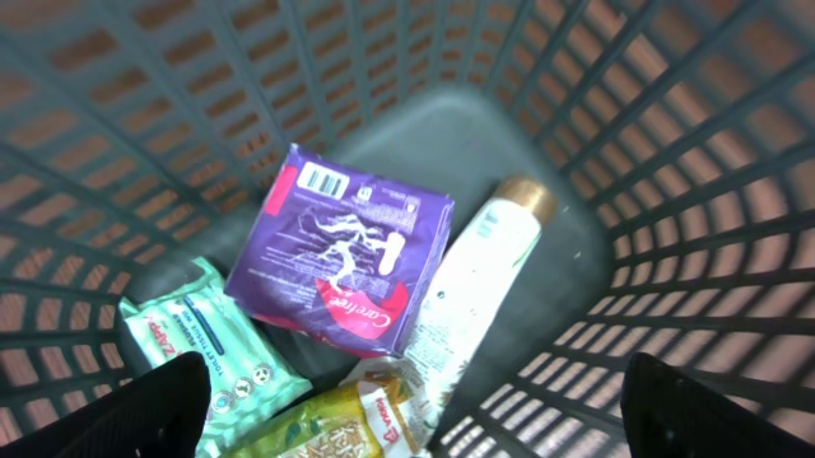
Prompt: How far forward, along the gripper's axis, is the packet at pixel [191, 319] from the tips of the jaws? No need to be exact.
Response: Around 16 cm to go.

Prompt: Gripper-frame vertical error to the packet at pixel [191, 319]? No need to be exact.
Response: The gripper should go 11 cm down.

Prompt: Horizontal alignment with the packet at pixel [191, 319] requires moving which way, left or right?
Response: For the packet at pixel [191, 319], it's left.

